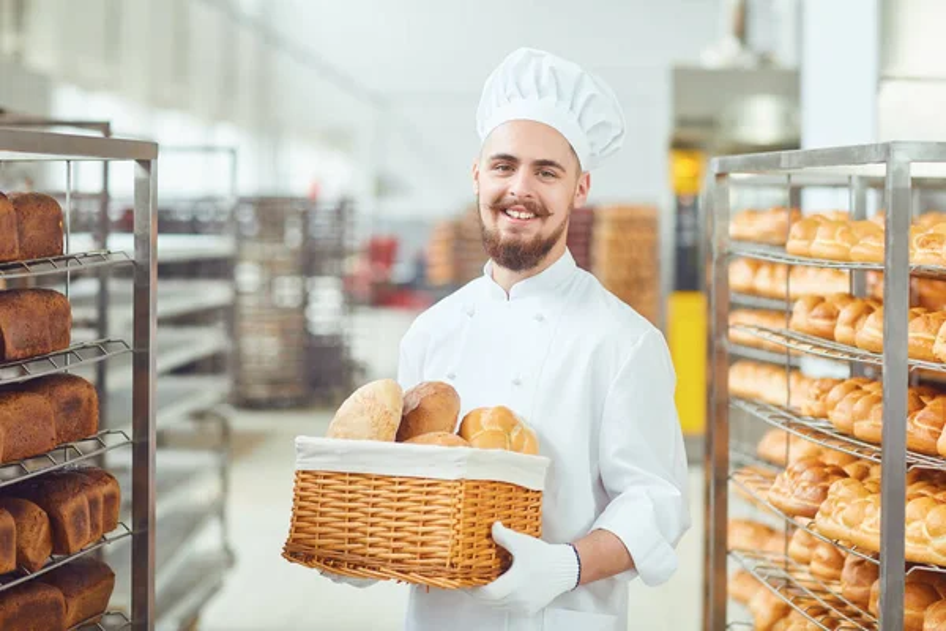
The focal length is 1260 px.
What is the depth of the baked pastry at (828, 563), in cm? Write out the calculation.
Opposite edges: (831, 544), (821, 579)
Physical size ≈ 8.2 cm
Apparent size = √((831 - 821)² + (579 - 544)²) = 36 px
Depth = focal length × physical size / apparent size = 1260 × 8.2 / 36 = 287.0 cm
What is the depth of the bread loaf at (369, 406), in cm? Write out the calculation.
Opposite edges: (330, 422), (401, 422)
Physical size ≈ 10.6 cm
Apparent size = 401 - 330 = 71 px
Depth = focal length × physical size / apparent size = 1260 × 10.6 / 71 = 188.1 cm
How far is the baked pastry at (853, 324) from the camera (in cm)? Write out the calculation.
Opposite edges: (865, 298), (838, 342)
Physical size ≈ 11.4 cm
Apparent size = √((865 - 838)² + (342 - 298)²) = 52 px
Depth = focal length × physical size / apparent size = 1260 × 11.4 / 52 = 276.2 cm
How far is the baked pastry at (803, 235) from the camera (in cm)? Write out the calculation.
Opposite edges: (814, 214), (794, 255)
Physical size ≈ 10.8 cm
Apparent size = √((814 - 794)² + (255 - 214)²) = 46 px
Depth = focal length × physical size / apparent size = 1260 × 10.8 / 46 = 295.8 cm
